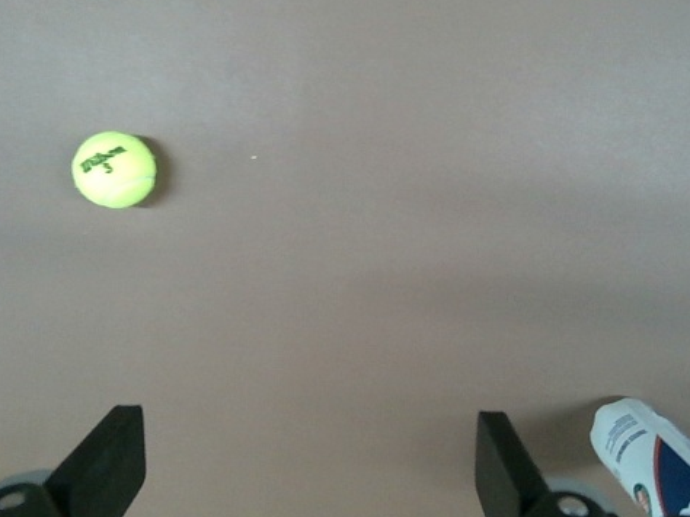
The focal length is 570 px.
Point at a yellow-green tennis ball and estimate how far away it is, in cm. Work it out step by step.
Position in the image: (114, 165)
Edge pixels: (73, 169), (156, 169)
Apparent span = 156 - 73 = 83 px
True span ≈ 6.9 cm
Depth = focal length · true span / apparent span = 570 · 6.9 / 83 = 47.4 cm
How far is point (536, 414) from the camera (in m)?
0.582
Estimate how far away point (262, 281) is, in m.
0.559
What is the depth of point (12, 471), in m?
0.594
